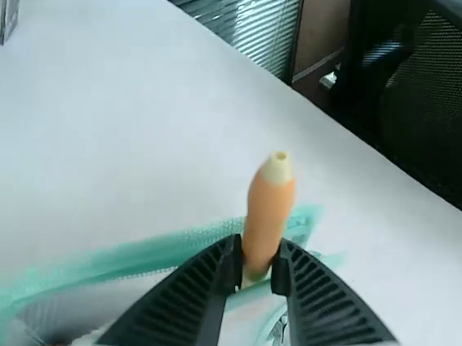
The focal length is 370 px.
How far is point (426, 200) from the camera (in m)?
0.44
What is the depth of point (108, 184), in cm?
35.7
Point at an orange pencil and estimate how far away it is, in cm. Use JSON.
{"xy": [271, 192], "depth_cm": 11.6}
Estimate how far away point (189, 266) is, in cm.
11.6
